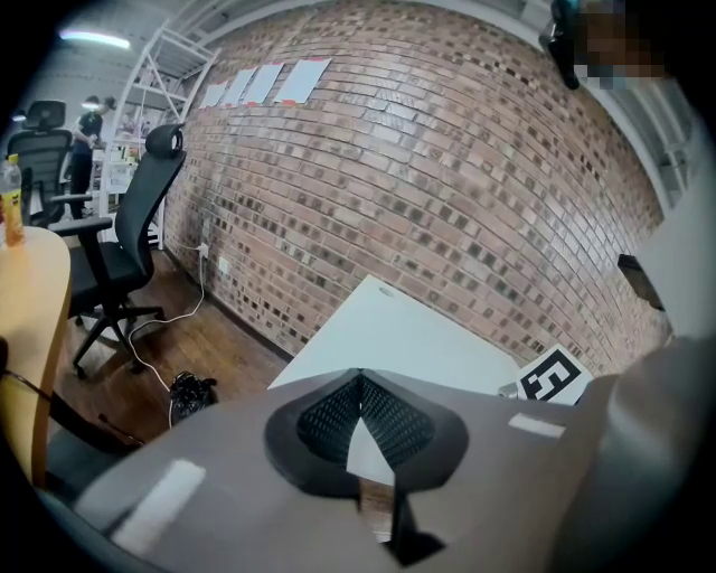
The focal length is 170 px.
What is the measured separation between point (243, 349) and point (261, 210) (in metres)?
0.813

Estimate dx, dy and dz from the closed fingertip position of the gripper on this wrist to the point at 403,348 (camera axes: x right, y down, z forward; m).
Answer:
(0.091, 0.084, 0.233)

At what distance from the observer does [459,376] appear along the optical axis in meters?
0.334

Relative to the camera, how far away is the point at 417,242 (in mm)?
607

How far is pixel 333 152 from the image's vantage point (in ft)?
1.903

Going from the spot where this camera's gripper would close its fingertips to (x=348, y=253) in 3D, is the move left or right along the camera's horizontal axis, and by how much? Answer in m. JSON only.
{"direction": "left", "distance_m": 0.045}

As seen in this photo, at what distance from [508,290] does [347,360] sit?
28.12 inches

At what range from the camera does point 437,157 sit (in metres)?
0.497

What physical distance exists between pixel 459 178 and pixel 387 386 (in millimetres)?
706

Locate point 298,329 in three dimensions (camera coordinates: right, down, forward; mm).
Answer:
(-321, 243, 871)

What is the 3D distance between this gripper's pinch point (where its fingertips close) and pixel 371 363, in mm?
179

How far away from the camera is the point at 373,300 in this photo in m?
0.486

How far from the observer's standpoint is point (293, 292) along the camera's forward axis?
81.0cm

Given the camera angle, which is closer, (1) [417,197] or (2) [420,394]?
(2) [420,394]

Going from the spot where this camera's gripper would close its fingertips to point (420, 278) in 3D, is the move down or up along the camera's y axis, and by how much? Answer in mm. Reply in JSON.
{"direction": "up", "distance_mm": 81}

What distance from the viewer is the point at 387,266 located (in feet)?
2.172

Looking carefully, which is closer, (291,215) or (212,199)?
(291,215)

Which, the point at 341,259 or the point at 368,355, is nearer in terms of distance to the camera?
the point at 368,355

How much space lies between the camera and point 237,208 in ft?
2.511

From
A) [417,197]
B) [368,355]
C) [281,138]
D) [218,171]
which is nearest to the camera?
[368,355]

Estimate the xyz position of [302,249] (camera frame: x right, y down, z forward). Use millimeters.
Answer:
(-247, -163, 732)

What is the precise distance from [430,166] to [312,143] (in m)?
0.493

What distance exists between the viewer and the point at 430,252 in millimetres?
605

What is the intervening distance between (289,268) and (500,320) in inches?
39.28

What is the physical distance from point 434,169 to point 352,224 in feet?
1.230

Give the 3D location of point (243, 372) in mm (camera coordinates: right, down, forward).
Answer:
(-637, 488, 776)

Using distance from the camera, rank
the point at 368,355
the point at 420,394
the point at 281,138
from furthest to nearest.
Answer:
the point at 281,138, the point at 368,355, the point at 420,394
